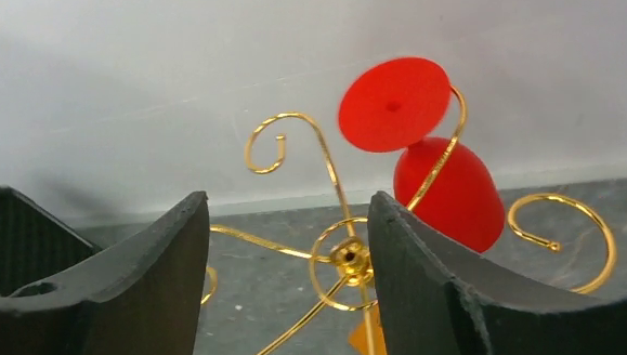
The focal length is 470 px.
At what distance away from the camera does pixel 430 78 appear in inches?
11.64

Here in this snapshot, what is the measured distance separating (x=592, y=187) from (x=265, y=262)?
437 millimetres

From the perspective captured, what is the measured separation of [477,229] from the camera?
1.215 ft

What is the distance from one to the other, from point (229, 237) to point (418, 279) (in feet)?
2.24

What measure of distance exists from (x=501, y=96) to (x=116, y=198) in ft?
2.19

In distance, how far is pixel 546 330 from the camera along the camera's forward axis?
47mm

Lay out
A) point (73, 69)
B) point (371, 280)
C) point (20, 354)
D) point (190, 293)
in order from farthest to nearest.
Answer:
point (73, 69), point (371, 280), point (190, 293), point (20, 354)

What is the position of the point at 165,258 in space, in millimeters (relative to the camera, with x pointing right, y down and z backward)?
(-30, 16, -94)

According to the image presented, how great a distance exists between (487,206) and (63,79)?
0.52m

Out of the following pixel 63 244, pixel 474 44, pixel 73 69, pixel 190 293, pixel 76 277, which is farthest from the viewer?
pixel 63 244

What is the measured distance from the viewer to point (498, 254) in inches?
22.48

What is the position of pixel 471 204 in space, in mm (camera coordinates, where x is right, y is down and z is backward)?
(118, 19, -358)

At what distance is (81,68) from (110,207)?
0.39m

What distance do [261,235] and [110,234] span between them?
338 millimetres

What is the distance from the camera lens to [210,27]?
47.9cm

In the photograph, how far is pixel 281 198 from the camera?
0.75m

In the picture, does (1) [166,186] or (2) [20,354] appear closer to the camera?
(2) [20,354]

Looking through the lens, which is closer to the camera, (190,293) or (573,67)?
(190,293)

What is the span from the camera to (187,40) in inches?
19.64

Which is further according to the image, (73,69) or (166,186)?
(166,186)

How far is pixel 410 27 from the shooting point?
45.0 cm

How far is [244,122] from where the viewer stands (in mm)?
611

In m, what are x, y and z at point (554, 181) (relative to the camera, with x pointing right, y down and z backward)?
(0.297, 0.004, -0.590)
